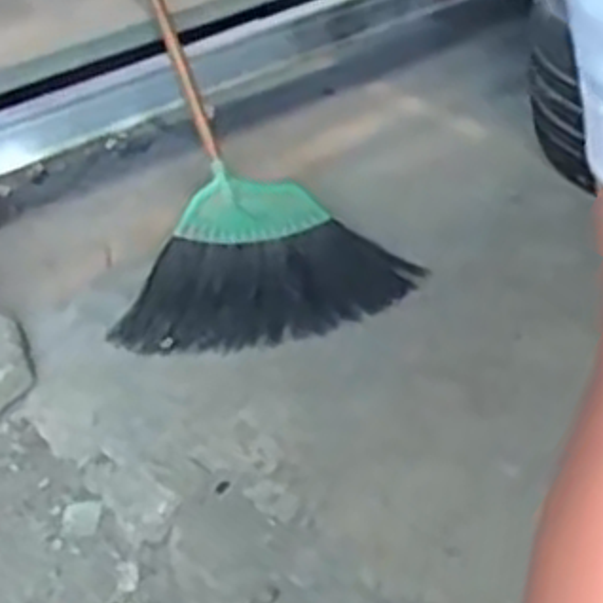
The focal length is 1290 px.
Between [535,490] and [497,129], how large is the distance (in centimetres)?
88.0

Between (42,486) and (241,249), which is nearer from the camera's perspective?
(42,486)

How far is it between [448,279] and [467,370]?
0.625 feet

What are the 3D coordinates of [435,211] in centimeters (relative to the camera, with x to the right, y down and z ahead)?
(20.2, -13.7, 195.1)

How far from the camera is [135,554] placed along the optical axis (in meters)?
1.48

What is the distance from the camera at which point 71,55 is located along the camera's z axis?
1696 mm

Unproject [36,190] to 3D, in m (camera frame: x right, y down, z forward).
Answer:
(-0.417, -0.175, 2.030)

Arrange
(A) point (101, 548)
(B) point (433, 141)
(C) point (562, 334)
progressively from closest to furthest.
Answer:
(A) point (101, 548)
(C) point (562, 334)
(B) point (433, 141)

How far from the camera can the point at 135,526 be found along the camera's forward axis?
4.941ft

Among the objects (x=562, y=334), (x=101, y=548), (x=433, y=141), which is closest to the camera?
(x=101, y=548)

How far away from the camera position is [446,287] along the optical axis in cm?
179.5

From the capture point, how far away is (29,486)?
1.59m

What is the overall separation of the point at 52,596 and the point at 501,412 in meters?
0.57

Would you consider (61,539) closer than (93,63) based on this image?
Yes

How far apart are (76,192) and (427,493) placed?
869mm

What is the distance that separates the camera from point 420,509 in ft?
4.73

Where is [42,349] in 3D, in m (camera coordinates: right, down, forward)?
(-0.343, 0.063, 1.719)

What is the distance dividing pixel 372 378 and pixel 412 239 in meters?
0.30

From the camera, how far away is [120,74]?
171.2cm

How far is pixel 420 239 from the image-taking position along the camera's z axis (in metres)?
1.88

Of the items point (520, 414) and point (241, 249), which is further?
point (241, 249)

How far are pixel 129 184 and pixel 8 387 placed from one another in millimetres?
500

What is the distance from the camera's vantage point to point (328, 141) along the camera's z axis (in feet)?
6.97
